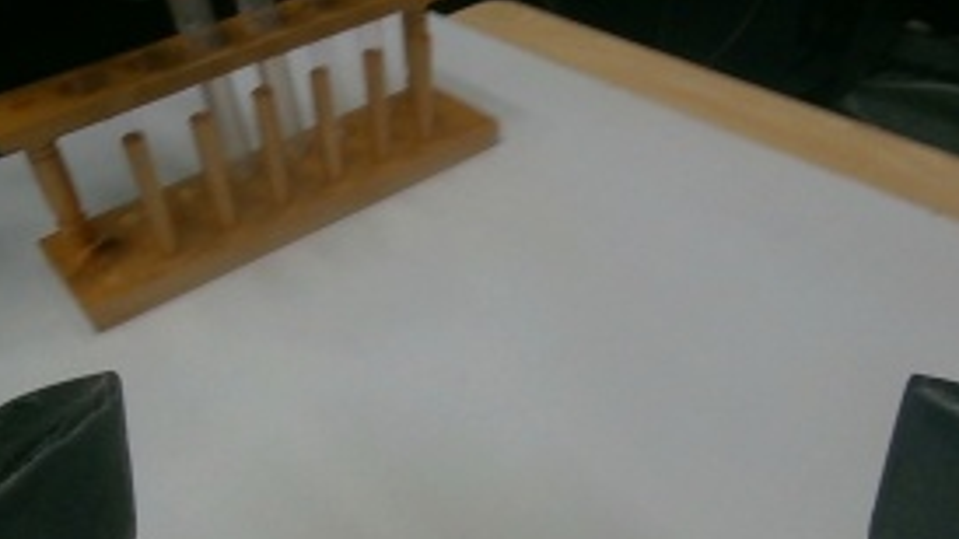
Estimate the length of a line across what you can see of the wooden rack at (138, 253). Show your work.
Actual size ≈ 20.0 cm
Edges: (53, 211), (431, 85)
Apparent size = √((431 − 53)² + (211 − 85)²) = 398 px
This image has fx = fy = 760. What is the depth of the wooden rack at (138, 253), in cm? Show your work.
Distance = focal length × actual size / apparent size = 760 × 20.0 / 398 = 38.2 cm
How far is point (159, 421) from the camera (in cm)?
29.7
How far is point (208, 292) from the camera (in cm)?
35.2
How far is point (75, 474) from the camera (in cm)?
7.6
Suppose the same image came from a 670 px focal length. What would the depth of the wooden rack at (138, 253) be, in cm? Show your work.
Distance = focal length × actual size / apparent size = 670 × 20.0 / 398 = 33.7 cm
